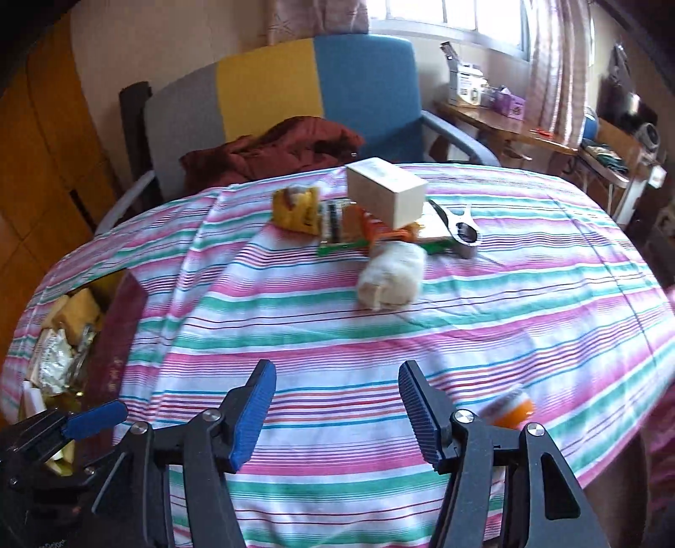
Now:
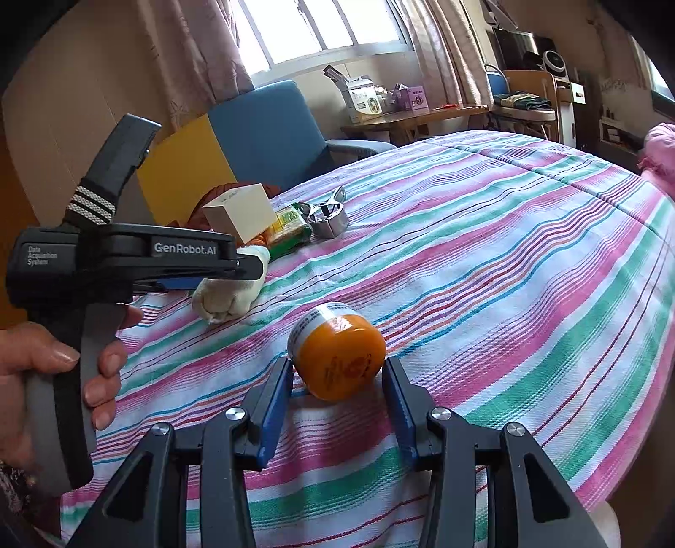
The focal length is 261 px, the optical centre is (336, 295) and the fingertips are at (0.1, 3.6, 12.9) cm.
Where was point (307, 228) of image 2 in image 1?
[449, 241]
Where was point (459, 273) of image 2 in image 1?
[551, 342]
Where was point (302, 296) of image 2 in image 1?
[452, 313]
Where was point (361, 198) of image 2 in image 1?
[482, 222]
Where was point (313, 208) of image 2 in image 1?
[448, 217]
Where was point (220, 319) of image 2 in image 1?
[381, 307]
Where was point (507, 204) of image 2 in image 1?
[583, 294]
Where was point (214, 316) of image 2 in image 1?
[379, 305]
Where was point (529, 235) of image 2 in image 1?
[590, 332]
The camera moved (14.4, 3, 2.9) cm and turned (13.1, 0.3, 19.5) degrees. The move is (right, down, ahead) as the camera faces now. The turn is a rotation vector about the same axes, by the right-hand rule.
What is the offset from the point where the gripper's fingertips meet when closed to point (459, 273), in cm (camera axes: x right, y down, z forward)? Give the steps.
Same point in image 1: (551, 342)
Lens distortion: too large to triangulate
Depth by eye ≈ 15.4 cm
Right of the camera ≈ 7.9 cm
Down from the camera ≈ -1.4 cm
Offset = (right, down, depth) - fingertips = (7.9, -1.4, 15.4) - (0.1, 3.6, 12.9) = (7.8, -5.0, 2.5) cm
Is that point where the fingertips would close? no
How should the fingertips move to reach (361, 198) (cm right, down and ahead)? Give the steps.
Same point in image 1: (482, 222)
Lens distortion: too large to triangulate
Depth by eye ≈ 31.3 cm
Right of the camera ≈ 3.1 cm
Down from the camera ≈ -12.4 cm
Offset = (right, down, depth) - fingertips = (3.1, -12.4, 31.3) - (0.1, 3.6, 12.9) = (3.0, -16.0, 18.4) cm
Is that point where the fingertips would close? no
